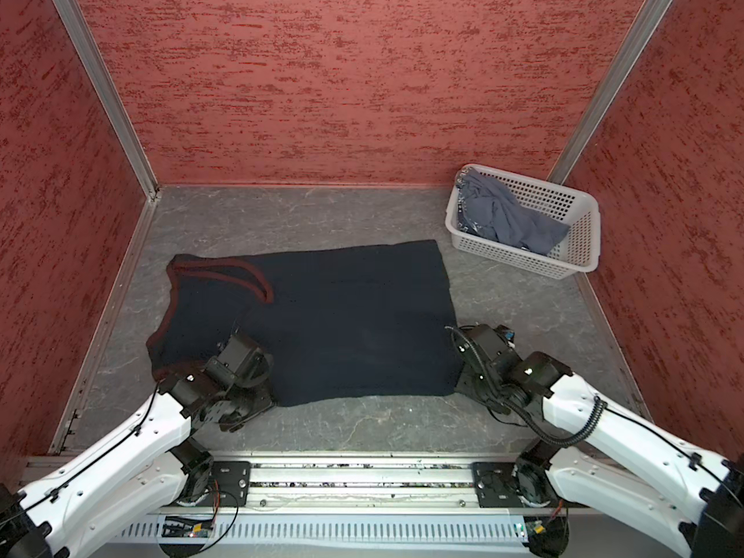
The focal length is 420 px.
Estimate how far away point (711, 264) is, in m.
0.75
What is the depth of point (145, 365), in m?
0.89
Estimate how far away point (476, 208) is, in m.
1.04
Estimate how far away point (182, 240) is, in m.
1.11
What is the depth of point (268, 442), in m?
0.80
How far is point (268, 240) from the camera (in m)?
1.12
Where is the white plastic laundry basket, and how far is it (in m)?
(502, 218), 1.045 m
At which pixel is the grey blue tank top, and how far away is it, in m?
(484, 208), 1.038 m
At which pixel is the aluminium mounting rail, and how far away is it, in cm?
(303, 481), 76.6 cm
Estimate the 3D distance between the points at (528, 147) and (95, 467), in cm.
118.2
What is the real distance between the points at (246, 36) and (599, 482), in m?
1.01
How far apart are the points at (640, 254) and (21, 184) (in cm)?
126.0
